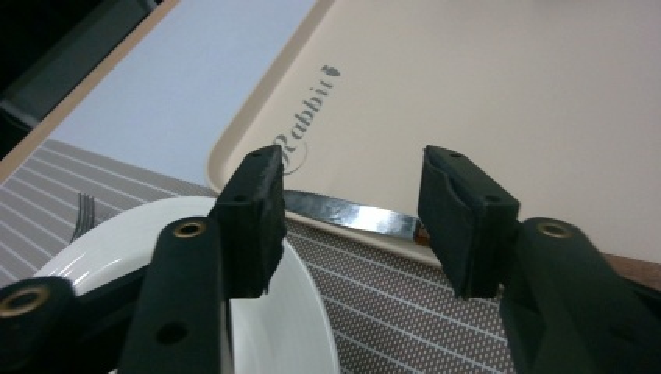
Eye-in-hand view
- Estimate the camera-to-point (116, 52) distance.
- Roughly 44.4 cm.
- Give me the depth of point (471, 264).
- Roughly 8.2 cm.
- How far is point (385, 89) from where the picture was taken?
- Roughly 23.3 cm.
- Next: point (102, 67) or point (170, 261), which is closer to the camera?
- Point (170, 261).
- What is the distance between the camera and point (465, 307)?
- Roughly 14.8 cm.
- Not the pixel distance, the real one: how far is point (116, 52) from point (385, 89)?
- Roughly 40.1 cm.
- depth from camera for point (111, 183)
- Roughly 28.0 cm.
